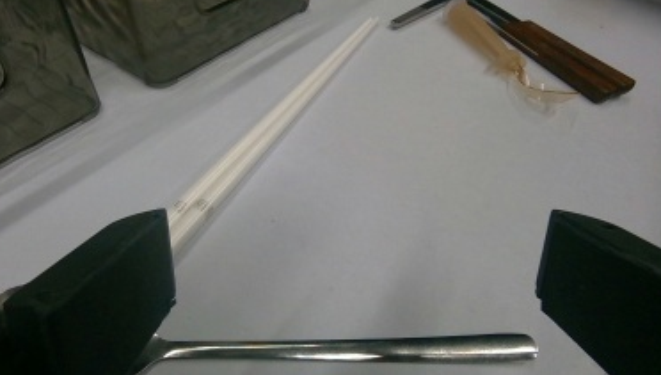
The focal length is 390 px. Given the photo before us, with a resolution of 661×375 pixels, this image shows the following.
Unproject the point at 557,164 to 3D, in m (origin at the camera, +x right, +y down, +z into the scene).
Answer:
(0.130, -0.013, 0.224)

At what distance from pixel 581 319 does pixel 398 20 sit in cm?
27.9

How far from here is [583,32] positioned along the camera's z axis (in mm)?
346

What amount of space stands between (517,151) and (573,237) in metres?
0.165

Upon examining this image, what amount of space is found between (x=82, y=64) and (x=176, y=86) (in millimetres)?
51

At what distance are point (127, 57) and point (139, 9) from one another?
0.120 ft

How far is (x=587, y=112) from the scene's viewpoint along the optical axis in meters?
0.262

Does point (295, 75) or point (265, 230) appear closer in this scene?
point (265, 230)

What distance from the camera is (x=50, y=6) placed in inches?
6.02

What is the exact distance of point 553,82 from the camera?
0.281 metres

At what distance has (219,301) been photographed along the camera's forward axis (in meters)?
0.144

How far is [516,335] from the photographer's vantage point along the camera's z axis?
15.1 centimetres

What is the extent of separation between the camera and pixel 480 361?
0.468ft

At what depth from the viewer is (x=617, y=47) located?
0.335 meters

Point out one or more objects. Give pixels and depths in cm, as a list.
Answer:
- white chopsticks (272, 132): 20.7 cm
- metal spoon (343, 349): 13.8 cm

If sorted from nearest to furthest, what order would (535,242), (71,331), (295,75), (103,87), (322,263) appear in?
(71,331) < (322,263) < (535,242) < (103,87) < (295,75)

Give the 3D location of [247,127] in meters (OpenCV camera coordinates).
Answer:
(-0.045, -0.032, 0.208)

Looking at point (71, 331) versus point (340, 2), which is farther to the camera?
point (340, 2)
